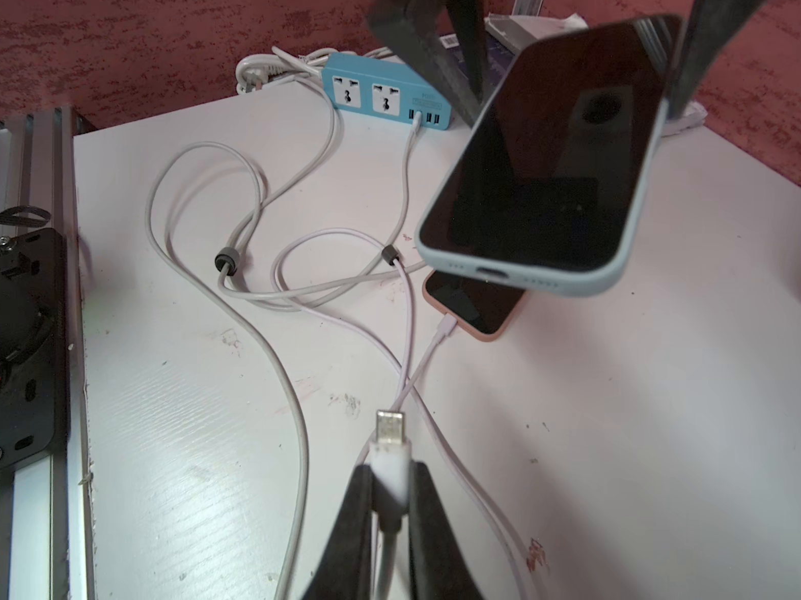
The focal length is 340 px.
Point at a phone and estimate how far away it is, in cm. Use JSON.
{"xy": [530, 219], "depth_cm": 12.0}
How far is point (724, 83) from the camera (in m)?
0.44
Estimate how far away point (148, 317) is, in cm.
28.6
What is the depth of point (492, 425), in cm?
24.5
